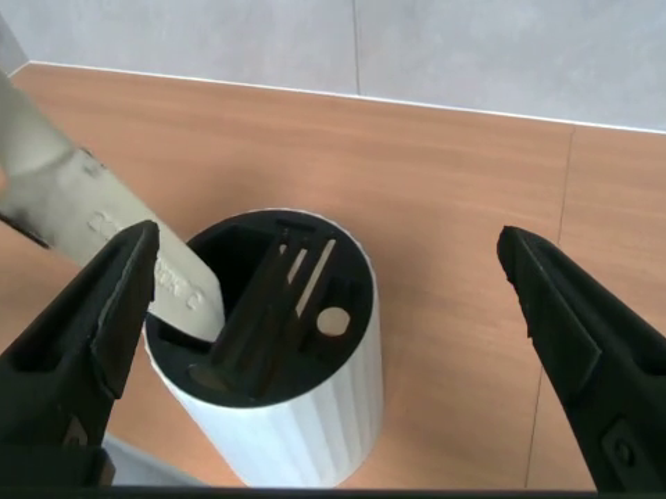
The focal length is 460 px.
range to the holder at <272, 374>: 26.6 cm
camera depth of the point at <353, 61>: 73.4 cm
less depth (the point at <268, 64> vs the point at <172, 433>): the point at <172, 433>
